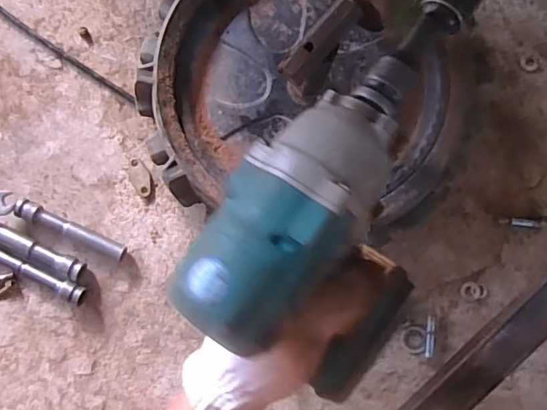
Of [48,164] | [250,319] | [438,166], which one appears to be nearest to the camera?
[250,319]

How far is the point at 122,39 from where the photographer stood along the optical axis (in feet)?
1.88

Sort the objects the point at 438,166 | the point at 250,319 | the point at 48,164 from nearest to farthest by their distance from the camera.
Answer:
the point at 250,319 < the point at 438,166 < the point at 48,164

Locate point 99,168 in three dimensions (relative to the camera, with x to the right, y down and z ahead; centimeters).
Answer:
(-19.9, -4.1, 55.9)

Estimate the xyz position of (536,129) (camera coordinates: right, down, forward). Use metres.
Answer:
(0.284, -0.082, 0.584)

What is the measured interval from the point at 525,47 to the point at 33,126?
1.834 feet

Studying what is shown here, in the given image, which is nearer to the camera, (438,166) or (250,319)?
(250,319)

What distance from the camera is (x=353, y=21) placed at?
16.71 inches

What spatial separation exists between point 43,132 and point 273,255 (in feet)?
1.45

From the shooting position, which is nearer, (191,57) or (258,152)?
(258,152)

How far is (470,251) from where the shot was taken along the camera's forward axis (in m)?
0.57

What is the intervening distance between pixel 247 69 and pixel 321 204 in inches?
13.52

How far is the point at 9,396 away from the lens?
1.761 ft

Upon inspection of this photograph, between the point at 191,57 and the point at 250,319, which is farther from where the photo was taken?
the point at 191,57

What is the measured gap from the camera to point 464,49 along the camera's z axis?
1.713 feet

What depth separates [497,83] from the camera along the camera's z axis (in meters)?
0.58

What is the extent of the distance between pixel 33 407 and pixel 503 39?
66.4 centimetres

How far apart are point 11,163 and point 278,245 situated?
45.2 cm

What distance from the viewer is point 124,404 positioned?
539 millimetres

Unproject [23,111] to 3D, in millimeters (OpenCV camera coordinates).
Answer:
(-289, -108, 560)

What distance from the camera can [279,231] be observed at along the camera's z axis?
225 millimetres

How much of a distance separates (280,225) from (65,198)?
408 millimetres

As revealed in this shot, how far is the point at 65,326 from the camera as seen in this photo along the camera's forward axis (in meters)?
0.54
